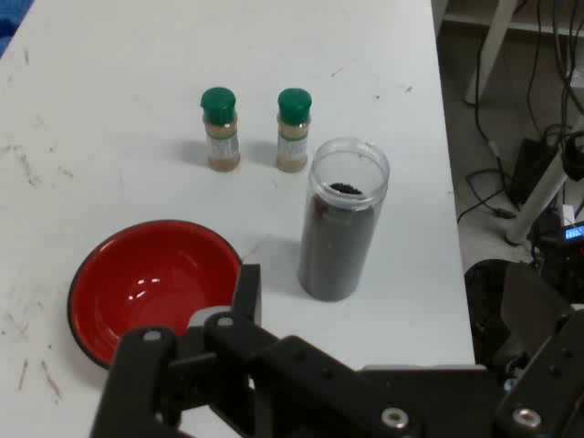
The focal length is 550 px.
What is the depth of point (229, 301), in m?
0.512
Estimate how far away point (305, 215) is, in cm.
47.7
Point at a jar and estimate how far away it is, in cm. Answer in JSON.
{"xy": [342, 219], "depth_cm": 43.5}
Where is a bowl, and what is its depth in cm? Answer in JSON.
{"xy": [151, 285], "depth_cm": 54.5}
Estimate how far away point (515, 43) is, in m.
1.669
